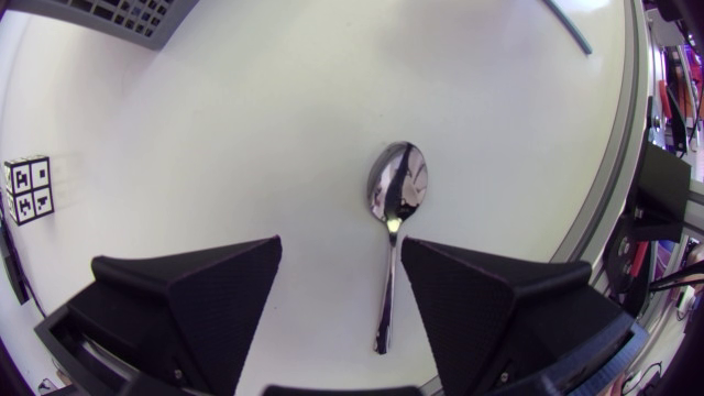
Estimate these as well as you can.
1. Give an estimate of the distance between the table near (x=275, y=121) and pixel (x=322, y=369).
~169 mm
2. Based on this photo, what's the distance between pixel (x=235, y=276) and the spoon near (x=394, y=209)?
It's about 76 mm.
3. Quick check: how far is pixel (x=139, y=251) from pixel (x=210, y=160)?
It's about 96 mm.
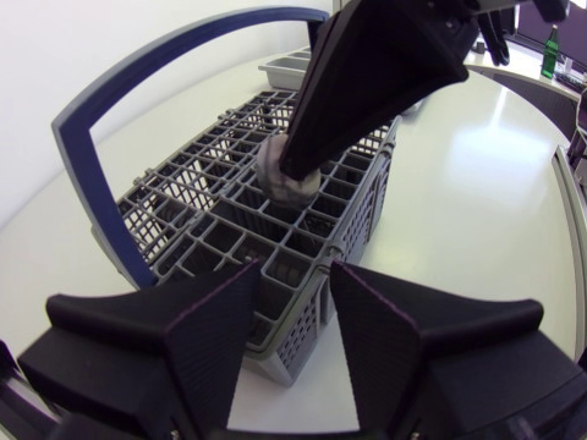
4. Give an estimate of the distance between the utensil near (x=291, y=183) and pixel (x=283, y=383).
~143 mm
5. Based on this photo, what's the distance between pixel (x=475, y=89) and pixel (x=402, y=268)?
It's about 616 mm.
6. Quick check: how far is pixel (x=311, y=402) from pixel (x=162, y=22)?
It's about 799 mm.
